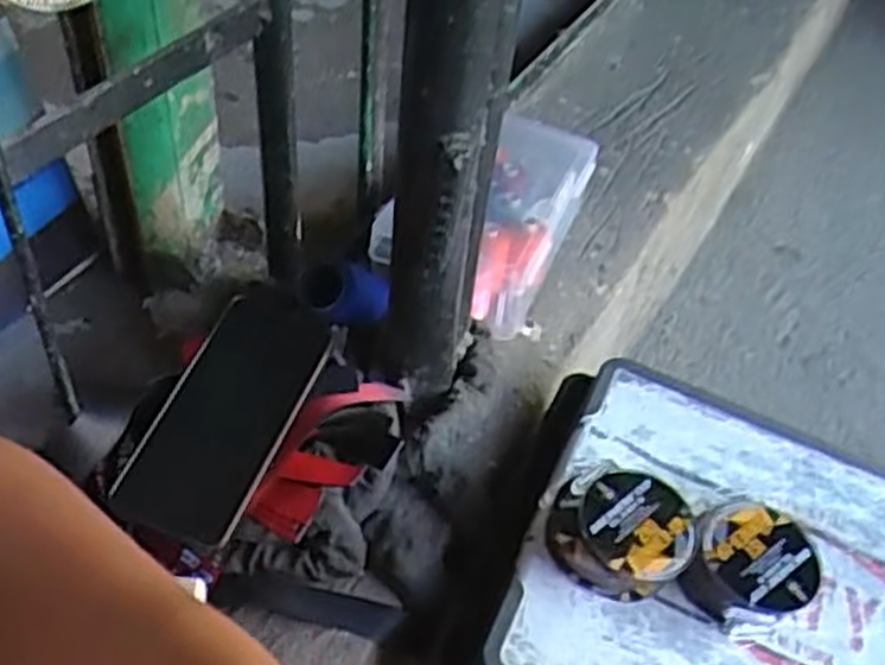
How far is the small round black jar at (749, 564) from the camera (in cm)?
61.0
